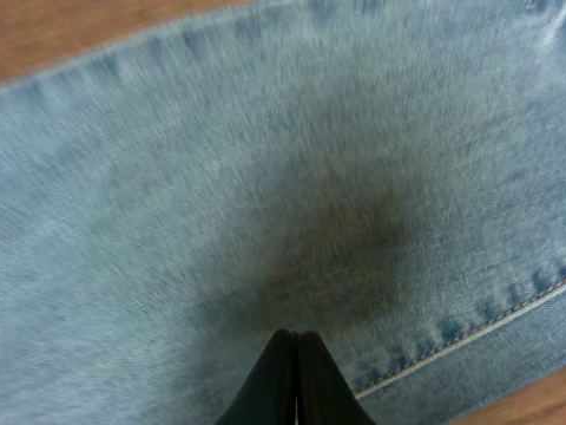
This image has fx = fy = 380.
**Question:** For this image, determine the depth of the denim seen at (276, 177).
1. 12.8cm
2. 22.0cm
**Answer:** 1. 12.8cm

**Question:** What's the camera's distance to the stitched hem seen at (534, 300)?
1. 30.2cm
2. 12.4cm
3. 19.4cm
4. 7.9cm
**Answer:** 2. 12.4cm

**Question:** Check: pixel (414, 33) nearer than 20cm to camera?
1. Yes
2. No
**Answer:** 1. Yes

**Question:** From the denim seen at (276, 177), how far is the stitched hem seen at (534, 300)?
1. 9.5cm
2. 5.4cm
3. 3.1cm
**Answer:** 1. 9.5cm

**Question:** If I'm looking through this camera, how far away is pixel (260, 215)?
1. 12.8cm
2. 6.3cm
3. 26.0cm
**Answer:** 1. 12.8cm

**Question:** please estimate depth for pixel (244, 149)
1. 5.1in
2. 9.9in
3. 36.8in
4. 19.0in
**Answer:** 1. 5.1in

